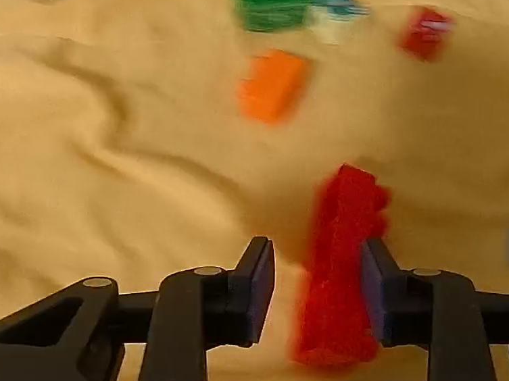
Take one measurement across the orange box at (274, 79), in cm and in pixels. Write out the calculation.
Actual span ≈ 3.4 cm
Edge pixels: (255, 119), (288, 52)
Span in the image = sqrt((288 - 255)^2 + (119 - 52)^2) = 75 px
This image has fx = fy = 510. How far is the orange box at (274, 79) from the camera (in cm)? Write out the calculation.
Distance from the camera = focal length * actual span / span in the image = 510 * 3.4 / 75 = 23.1 cm
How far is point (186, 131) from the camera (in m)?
0.210
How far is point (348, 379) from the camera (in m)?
0.155
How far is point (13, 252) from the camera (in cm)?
16.1
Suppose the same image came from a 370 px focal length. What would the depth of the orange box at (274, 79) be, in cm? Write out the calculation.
Distance from the camera = focal length * actual span / span in the image = 370 * 3.4 / 75 = 16.8 cm
